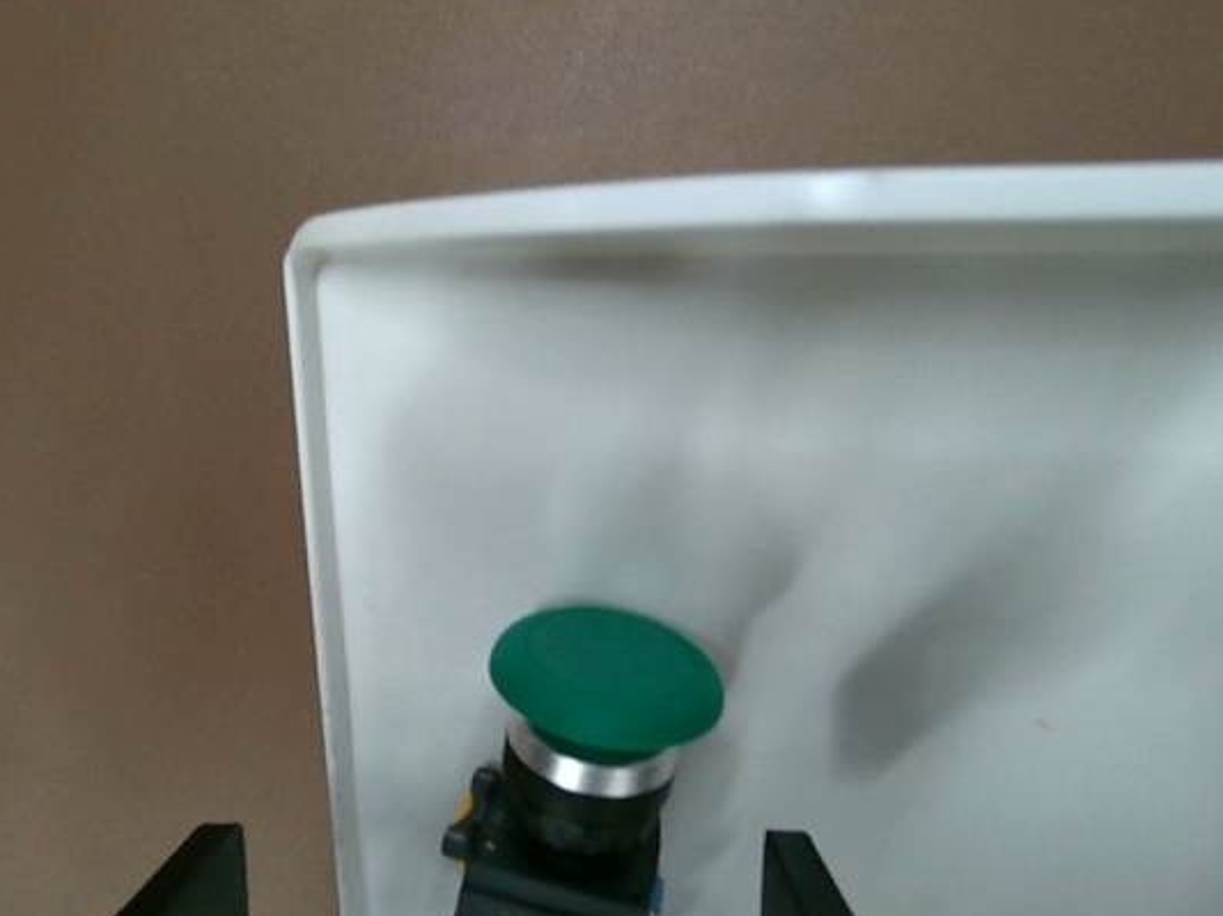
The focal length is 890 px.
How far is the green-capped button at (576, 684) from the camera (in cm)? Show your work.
Physical size ≈ 4.7 cm
Endpoints: (494, 684), (721, 684)
Size in the image = 721 − 494 = 227 px
Depth = focal length × physical size / size in the image = 890 × 4.7 / 227 = 18.4 cm
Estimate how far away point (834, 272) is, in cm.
17.2
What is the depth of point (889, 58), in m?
0.202
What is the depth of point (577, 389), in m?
0.192
